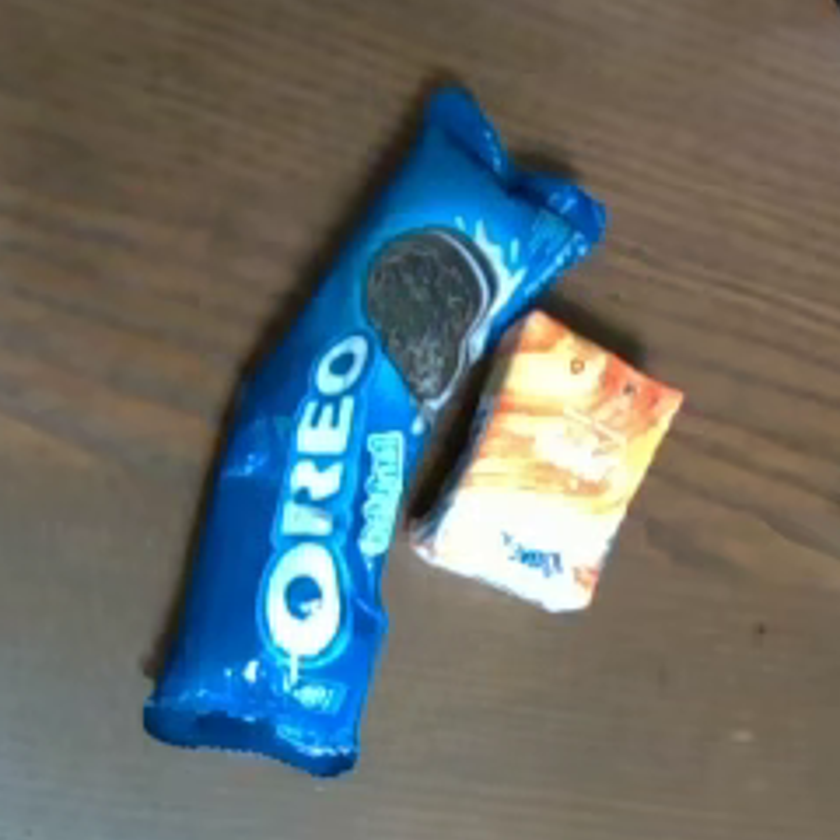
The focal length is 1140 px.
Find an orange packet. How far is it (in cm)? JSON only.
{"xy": [572, 414], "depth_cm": 31.5}
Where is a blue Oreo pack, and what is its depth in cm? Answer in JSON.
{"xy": [474, 236], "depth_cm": 30.5}
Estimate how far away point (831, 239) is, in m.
0.372
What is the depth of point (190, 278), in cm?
31.6
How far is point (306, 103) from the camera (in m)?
0.321
